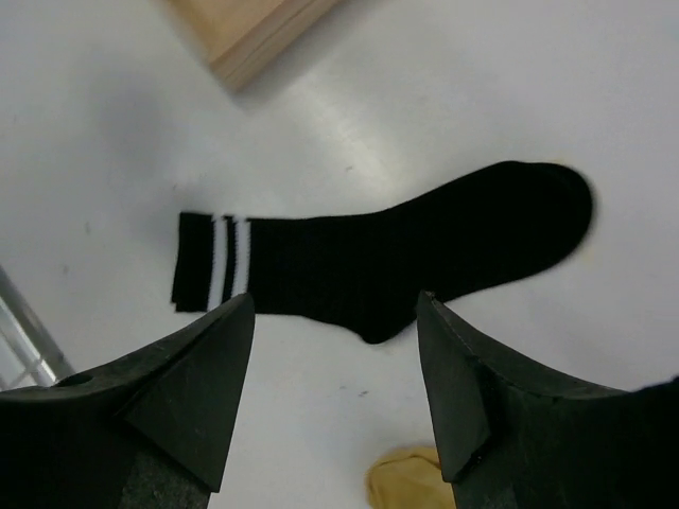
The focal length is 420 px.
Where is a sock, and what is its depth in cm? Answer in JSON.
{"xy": [505, 222], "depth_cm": 29.4}
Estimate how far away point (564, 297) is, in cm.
29.8
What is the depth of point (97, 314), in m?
0.34
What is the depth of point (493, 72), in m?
0.31
